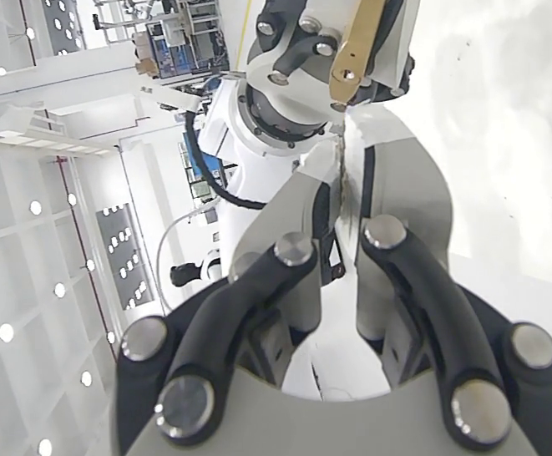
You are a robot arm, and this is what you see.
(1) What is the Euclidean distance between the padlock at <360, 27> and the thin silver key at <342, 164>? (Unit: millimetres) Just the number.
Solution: 54
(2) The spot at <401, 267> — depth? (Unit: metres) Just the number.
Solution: 0.080
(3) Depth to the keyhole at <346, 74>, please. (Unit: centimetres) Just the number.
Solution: 14.1
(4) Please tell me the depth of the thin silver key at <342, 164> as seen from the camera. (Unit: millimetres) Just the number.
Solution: 114
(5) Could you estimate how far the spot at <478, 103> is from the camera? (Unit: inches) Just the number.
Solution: 14.7
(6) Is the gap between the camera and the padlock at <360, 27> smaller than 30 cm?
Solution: Yes
